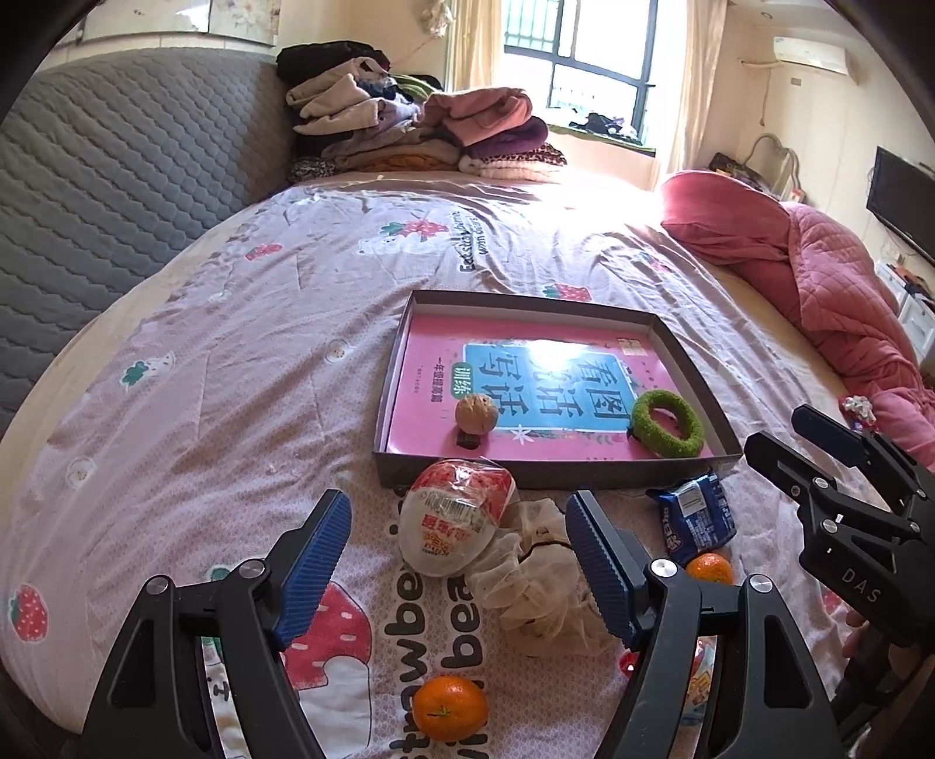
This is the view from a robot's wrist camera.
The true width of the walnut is 3.3 cm.
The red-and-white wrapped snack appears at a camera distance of 18.0 cm.
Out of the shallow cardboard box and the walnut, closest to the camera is the walnut.
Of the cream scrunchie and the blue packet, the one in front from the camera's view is the cream scrunchie.
